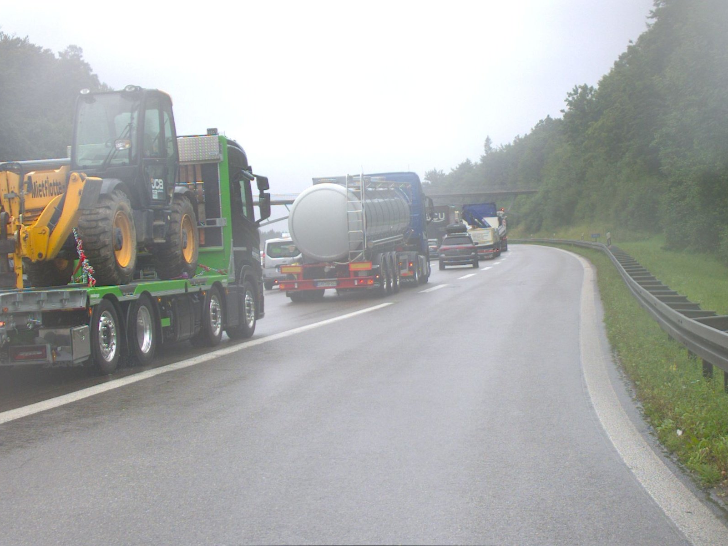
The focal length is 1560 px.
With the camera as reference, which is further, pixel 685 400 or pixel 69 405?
pixel 69 405

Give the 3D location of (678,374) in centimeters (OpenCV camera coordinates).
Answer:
(301, 96, 1495)

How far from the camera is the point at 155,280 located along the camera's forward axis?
19.5 meters

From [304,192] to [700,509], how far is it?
3096cm

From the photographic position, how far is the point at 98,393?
1571 cm

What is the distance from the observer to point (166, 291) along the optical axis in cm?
1986

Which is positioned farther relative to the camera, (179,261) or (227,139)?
(227,139)

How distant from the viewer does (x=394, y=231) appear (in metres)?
43.7

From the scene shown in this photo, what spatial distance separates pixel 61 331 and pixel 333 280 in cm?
2226

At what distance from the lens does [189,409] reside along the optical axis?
13.9 meters

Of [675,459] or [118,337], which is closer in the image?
[675,459]

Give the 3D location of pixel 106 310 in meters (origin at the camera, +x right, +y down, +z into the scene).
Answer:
(-2.91, 0.42, 17.60)

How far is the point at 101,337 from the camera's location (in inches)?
688

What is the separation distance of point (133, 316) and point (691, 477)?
31.5 feet

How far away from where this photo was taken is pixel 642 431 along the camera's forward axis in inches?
488

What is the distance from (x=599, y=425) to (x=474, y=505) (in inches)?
162

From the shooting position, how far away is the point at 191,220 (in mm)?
21751

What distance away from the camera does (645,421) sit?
43.4 feet

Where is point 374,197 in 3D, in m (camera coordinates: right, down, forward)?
(0.27, -1.89, 39.44)

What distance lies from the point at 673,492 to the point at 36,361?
8855mm

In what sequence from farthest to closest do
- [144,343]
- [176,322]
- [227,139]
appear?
[227,139] > [176,322] > [144,343]

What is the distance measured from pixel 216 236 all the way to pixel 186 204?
2273 millimetres

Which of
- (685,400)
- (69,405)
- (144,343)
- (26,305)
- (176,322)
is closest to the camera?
(685,400)
